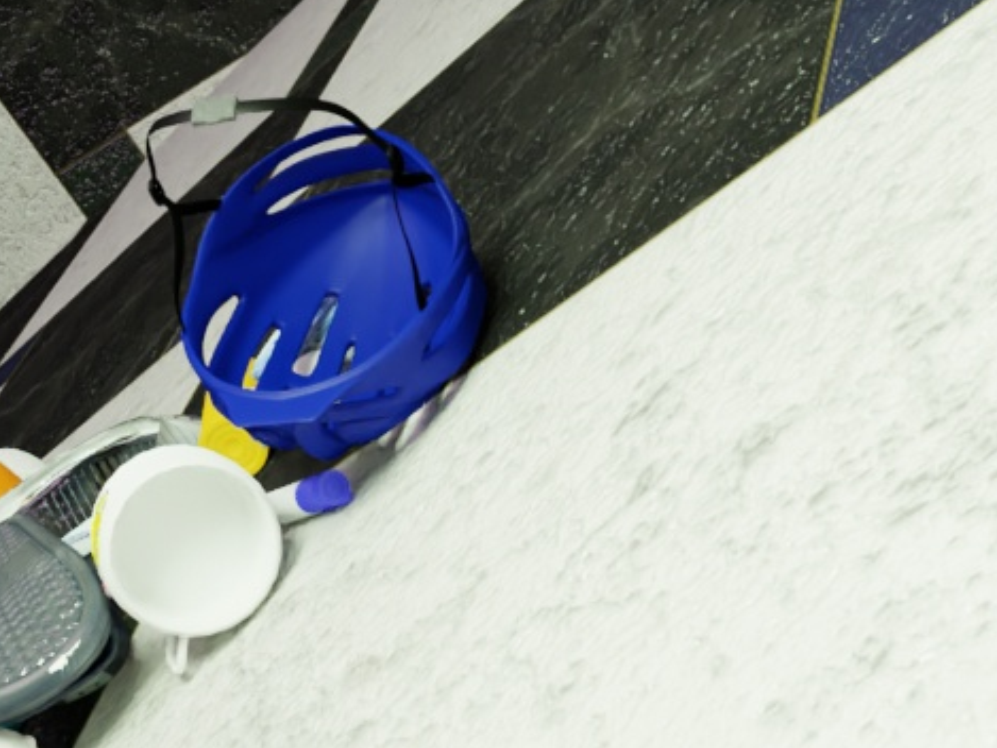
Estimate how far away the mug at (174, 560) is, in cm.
100.3
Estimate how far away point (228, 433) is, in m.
1.220
